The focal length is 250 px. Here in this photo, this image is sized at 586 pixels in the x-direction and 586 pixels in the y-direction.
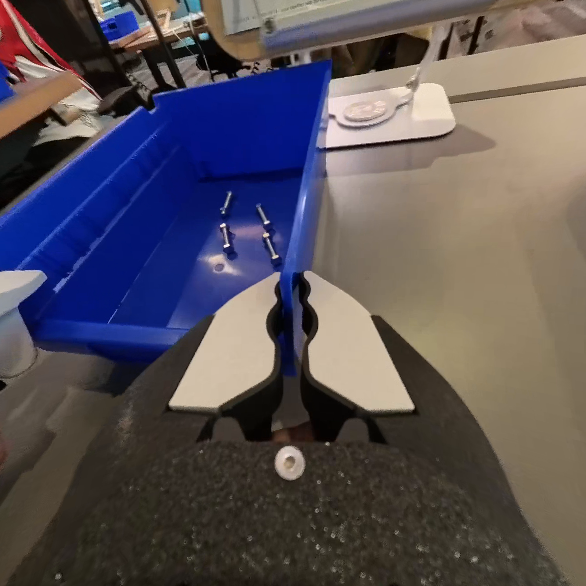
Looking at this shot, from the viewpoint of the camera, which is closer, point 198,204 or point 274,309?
point 274,309

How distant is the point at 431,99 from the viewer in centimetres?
36.2

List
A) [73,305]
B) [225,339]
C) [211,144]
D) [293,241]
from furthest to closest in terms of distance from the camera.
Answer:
[211,144]
[73,305]
[293,241]
[225,339]

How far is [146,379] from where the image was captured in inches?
2.75

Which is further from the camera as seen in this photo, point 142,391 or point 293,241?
point 293,241

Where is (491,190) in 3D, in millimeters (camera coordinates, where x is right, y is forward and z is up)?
(196, 243, 101)

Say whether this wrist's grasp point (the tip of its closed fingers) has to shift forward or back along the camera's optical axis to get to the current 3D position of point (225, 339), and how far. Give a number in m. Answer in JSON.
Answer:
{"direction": "back", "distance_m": 0.060}

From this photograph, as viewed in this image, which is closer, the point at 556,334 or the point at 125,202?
the point at 556,334

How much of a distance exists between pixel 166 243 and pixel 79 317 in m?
0.118

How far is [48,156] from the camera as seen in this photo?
0.666 metres

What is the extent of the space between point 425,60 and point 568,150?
19.4 cm

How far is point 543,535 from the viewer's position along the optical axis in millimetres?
115

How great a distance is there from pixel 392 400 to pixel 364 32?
12.87 inches

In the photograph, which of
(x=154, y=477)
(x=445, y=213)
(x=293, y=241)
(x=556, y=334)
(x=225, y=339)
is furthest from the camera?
(x=445, y=213)

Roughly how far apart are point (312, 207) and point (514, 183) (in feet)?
0.724

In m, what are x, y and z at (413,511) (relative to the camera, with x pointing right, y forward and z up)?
(0.021, 0.043, -0.038)

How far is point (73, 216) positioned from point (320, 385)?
25.0 centimetres

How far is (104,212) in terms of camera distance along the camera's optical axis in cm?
22.9

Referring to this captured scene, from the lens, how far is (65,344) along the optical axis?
0.529 ft

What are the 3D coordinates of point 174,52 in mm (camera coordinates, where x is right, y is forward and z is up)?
(-994, 2066, 2017)

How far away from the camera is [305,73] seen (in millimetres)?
248

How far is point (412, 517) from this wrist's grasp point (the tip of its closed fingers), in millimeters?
114

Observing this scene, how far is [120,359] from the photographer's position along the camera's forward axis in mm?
177

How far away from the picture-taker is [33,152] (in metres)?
0.627

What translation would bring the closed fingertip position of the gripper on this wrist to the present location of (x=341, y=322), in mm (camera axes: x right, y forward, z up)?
(18, -52, -20)

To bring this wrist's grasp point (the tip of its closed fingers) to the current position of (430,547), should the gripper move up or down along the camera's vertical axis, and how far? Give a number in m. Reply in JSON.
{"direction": "down", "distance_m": 0.050}

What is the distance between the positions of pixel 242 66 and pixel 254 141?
9.081 ft
